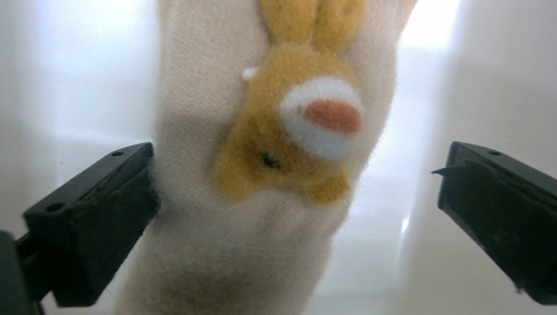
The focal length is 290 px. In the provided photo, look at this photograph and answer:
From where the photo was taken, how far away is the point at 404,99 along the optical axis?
144 mm

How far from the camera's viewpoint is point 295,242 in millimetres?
94

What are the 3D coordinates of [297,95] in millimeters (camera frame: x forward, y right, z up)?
(74, 5, 16)

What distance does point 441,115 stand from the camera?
153 millimetres

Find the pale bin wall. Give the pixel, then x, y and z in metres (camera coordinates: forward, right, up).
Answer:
(72, 78), at (0.102, -0.074, 0.028)

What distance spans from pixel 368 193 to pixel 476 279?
113 millimetres

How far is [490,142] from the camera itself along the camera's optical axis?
0.168 m

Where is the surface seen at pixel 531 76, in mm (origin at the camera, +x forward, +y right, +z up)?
(166, 147, 47)

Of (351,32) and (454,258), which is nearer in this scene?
(351,32)

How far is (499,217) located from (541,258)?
1.1 centimetres

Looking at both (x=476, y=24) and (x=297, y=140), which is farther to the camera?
(x=476, y=24)

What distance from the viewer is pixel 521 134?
0.174 meters

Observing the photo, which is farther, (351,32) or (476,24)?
(476,24)

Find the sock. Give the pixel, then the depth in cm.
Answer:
(263, 250), 9.2 cm

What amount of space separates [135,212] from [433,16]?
15.4 cm

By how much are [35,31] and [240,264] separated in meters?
0.104

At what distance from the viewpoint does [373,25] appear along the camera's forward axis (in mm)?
87

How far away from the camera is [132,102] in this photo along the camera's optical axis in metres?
0.109

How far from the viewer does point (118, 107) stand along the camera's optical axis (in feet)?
0.355
